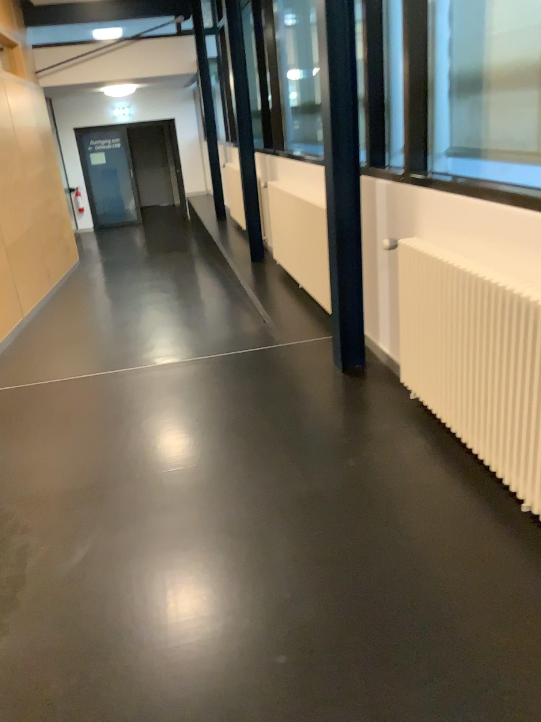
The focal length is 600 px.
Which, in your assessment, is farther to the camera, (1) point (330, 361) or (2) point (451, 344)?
(1) point (330, 361)

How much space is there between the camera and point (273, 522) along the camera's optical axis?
7.44ft

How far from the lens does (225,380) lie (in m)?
3.52

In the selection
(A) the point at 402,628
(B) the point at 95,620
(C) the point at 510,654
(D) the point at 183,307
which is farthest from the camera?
(D) the point at 183,307

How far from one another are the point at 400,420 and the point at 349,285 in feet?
2.97

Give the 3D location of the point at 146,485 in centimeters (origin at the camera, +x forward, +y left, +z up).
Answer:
(257, 53, -57)

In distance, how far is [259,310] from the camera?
460 centimetres

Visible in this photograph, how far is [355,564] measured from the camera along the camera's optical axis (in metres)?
2.01

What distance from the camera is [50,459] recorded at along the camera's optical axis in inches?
112

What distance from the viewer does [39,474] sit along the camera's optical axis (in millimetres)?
2727

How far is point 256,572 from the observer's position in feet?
6.61

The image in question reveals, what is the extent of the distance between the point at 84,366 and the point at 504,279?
2.81m

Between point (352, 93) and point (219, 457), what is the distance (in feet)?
6.54

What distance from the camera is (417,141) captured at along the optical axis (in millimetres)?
2875

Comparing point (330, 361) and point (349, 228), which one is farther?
point (330, 361)

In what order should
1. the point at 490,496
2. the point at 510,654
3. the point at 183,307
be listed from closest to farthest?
the point at 510,654
the point at 490,496
the point at 183,307

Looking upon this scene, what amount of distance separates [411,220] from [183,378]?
161cm

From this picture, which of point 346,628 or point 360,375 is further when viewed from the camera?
point 360,375

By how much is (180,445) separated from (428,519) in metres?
1.23

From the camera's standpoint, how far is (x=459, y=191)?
2.46m

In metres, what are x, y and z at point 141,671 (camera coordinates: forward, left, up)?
(1.70, 0.37, -0.91)

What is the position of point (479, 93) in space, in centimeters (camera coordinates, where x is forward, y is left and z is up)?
(264, -93, 115)

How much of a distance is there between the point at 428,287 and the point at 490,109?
784 millimetres
